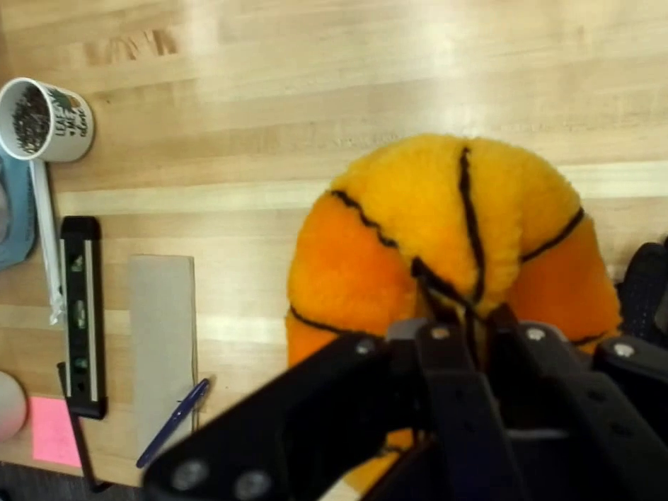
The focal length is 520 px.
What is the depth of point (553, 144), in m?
0.41
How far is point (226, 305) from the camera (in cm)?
52.1
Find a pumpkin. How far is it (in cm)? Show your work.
Pixel: (351, 265)
Opposite edges: (294, 252), (598, 246)
Apparent size = √((598 - 294)² + (252 - 246)²) = 304 px
Physical size ≈ 10.4 cm
Depth = focal length × physical size / apparent size = 520 × 10.4 / 304 = 17.8 cm
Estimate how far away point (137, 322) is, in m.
0.55
